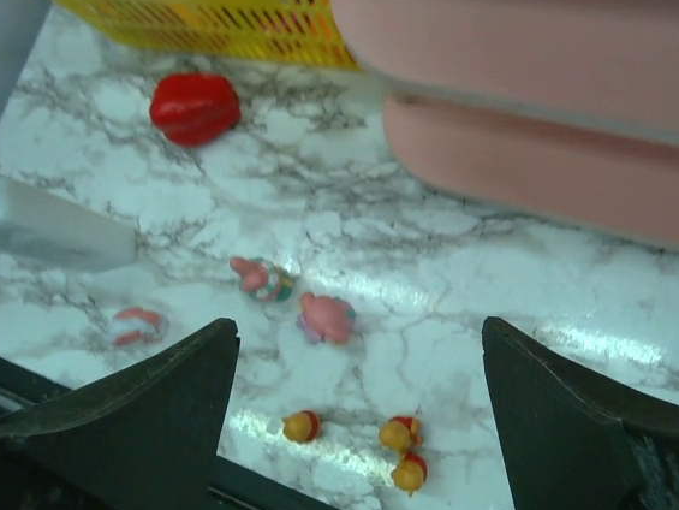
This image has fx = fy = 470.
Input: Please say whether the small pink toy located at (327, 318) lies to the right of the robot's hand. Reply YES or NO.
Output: NO
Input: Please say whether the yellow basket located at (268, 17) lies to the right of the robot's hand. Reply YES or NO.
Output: NO
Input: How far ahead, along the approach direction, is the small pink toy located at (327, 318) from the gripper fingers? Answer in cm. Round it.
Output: 16
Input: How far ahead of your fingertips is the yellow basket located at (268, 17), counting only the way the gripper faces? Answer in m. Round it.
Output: 0.41
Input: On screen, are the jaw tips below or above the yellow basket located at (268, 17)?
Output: below
